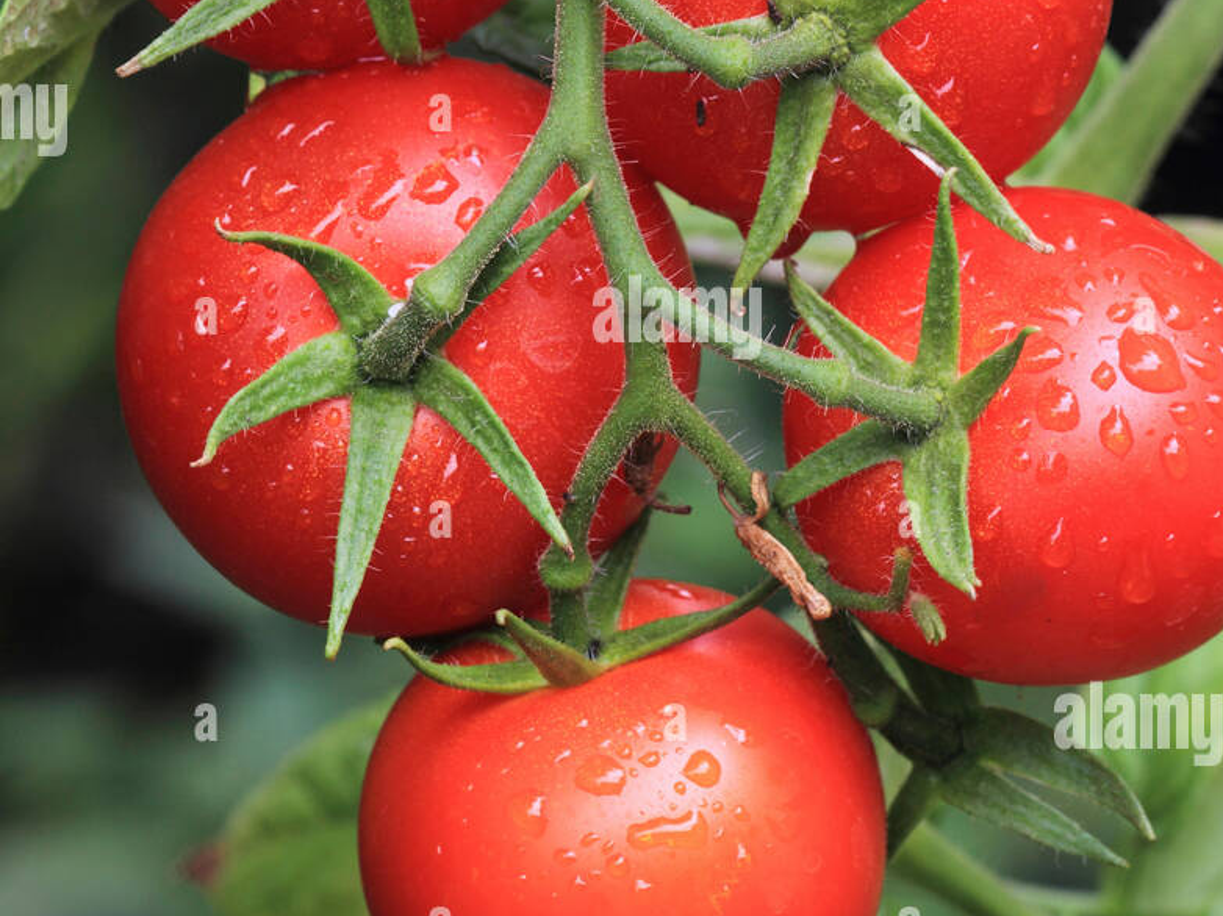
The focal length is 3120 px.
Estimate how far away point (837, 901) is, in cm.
34.9
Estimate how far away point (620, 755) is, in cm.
34.1
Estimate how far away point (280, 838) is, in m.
0.490
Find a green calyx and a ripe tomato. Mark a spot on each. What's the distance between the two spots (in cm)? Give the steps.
Green calyx: pixel (845, 52), depth ≈ 32.0 cm
Ripe tomato: pixel (266, 307), depth ≈ 34.2 cm
Offset in the image plane ≈ 6.7 cm
Depth offset = 34.2 − 32.0 = 2.2 cm
Total distance = √(offset in the image plane² + depth offset²) = √(6.7² + 2.2²) = 7.1 cm
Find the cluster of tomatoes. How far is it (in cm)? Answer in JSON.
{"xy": [734, 735], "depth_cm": 34.3}
